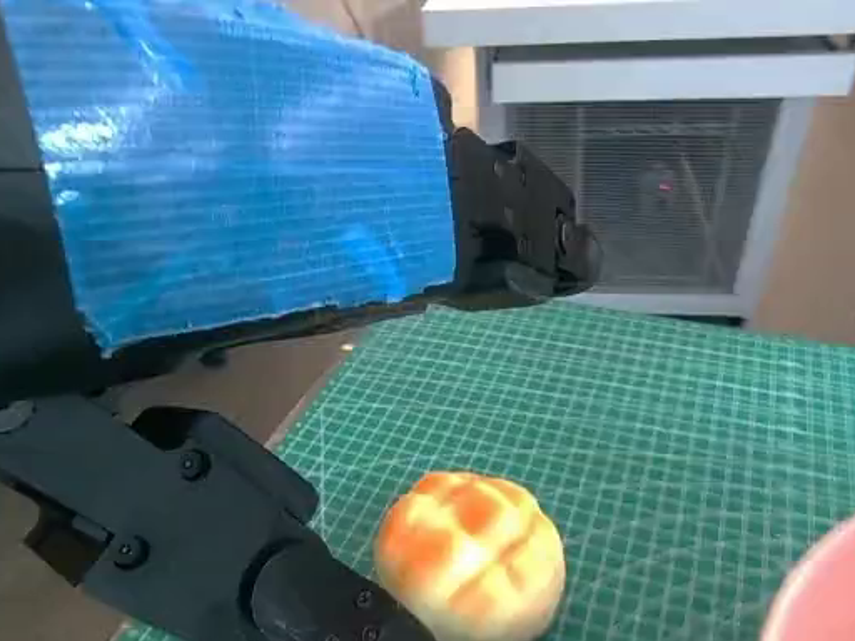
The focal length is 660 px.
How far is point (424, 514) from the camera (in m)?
0.258
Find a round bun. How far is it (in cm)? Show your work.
Location: (470, 560)
Endpoints: (405, 492), (549, 627)
Apparent span = sqrt((549 - 405)^2 + (627 - 492)^2) = 197 px
Actual span: about 7.7 cm
Depth = focal length * actual span / apparent span = 660 * 7.7 / 197 = 25.8 cm
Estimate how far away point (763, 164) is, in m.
1.354
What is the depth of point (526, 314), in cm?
43.9
